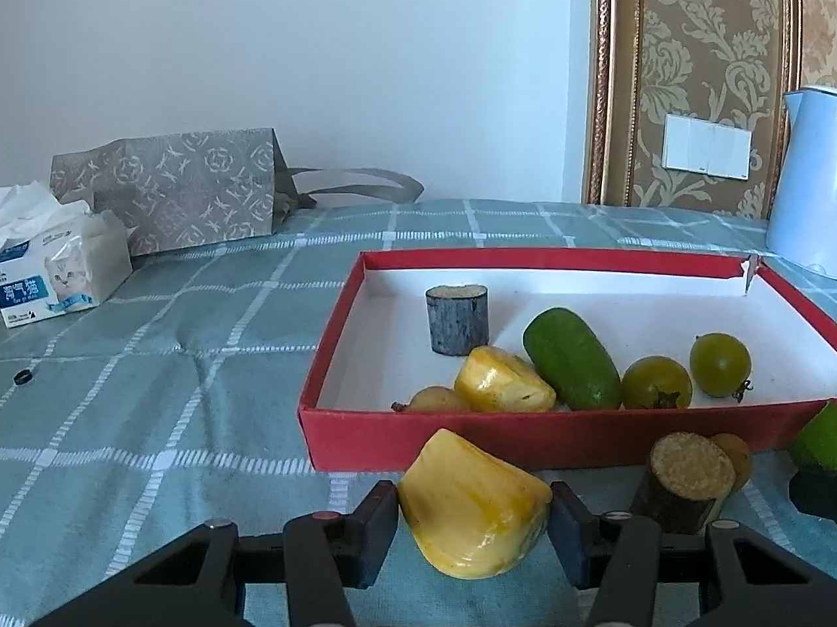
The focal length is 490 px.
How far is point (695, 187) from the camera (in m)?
0.710
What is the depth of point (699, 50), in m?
0.590
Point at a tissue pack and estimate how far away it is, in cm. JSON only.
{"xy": [69, 267], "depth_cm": 31.5}
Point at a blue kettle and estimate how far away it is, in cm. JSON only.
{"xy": [824, 220], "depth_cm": 45.0}
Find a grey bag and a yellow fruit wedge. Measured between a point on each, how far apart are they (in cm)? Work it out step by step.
Grey bag: at (179, 190), depth ~ 42.7 cm
Yellow fruit wedge: at (474, 513), depth ~ 13.0 cm
Offset across the image ~ 38.8 cm
Depth offset = 42.7 - 13.0 = 29.7 cm
Total distance = sqrt(offset across the image**2 + depth offset**2) = sqrt(38.8**2 + 29.7**2) = 48.9 cm
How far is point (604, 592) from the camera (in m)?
0.071
